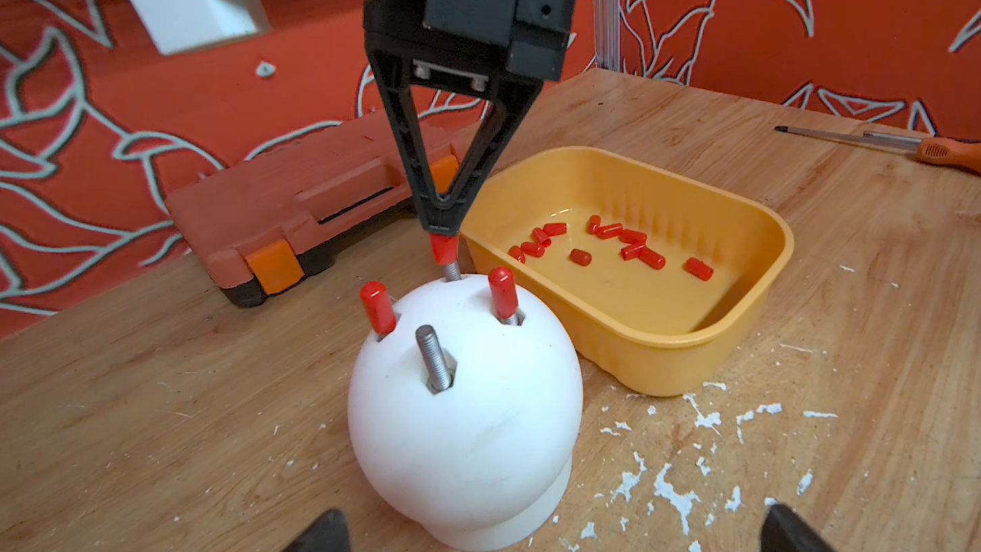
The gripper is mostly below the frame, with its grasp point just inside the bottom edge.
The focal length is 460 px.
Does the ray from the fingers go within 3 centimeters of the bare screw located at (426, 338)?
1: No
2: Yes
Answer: 1
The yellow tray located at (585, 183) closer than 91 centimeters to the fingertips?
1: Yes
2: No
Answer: 1
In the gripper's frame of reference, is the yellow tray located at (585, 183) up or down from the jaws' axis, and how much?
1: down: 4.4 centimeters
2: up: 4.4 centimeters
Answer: 1
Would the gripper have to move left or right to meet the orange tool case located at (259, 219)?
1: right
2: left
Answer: 2
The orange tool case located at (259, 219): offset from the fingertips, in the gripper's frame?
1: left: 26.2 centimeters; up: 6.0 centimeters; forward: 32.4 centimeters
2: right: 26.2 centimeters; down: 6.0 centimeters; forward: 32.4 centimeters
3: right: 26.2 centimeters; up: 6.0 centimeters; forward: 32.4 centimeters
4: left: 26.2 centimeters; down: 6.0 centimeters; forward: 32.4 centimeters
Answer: 4
